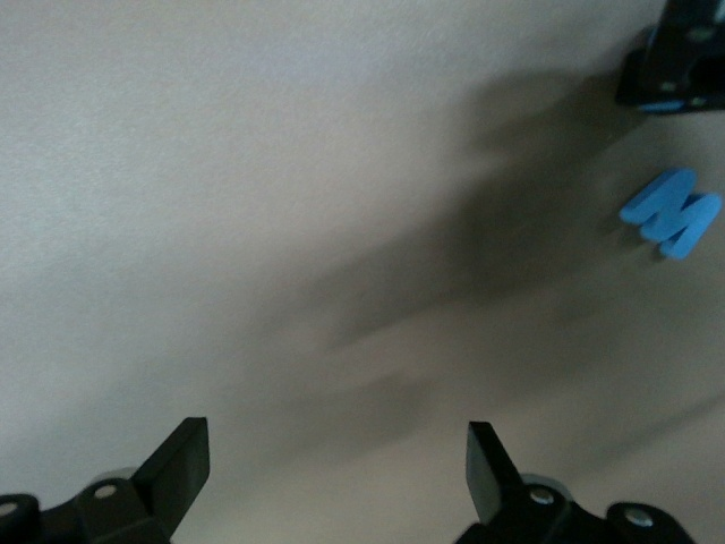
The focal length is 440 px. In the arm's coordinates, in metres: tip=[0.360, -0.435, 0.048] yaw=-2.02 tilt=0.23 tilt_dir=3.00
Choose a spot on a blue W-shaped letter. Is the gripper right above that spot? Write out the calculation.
Blue W-shaped letter: at (673, 215)
Going straight down, the gripper lands at: (336, 367)
Offset right in the picture: about 0.158 m
Offset up in the picture: about 0.072 m
Picture right, in the arm's axes = (cos(yaw), sin(yaw)) = (cos(-2.02), sin(-2.02)) = (-0.434, -0.901)
Picture up, in the arm's axes = (-sin(yaw), cos(yaw)) = (0.901, -0.434)
Move = offset right * picture right + offset up * picture up = 0.158 * (-0.434, -0.901) + 0.072 * (0.901, -0.434) = (-0.004, -0.174) m
New position = tip + move = (0.360, -0.435) + (-0.004, -0.174) = (0.356, -0.609) m
Length of the move = sqrt((-0.004)^2 + (-0.174)^2) = 0.174 m
Lined up (within 0.02 m)? 0.174 >= 0.02, so no
